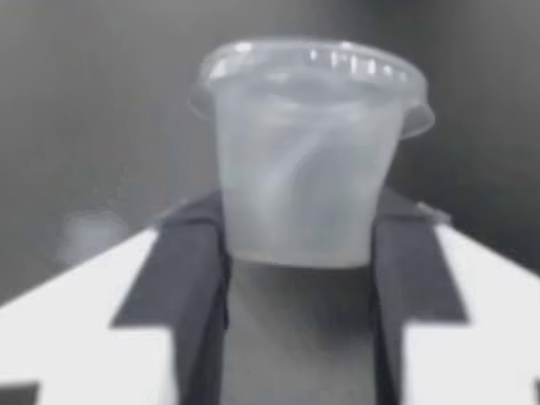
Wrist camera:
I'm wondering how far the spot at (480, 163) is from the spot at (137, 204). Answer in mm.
120 millimetres
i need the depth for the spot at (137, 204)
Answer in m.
0.291 metres
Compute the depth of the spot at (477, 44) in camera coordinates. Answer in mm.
317 millimetres
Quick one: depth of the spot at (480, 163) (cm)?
27.7 centimetres
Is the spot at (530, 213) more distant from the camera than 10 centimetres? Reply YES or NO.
YES
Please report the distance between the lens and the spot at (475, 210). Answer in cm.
26.4 centimetres
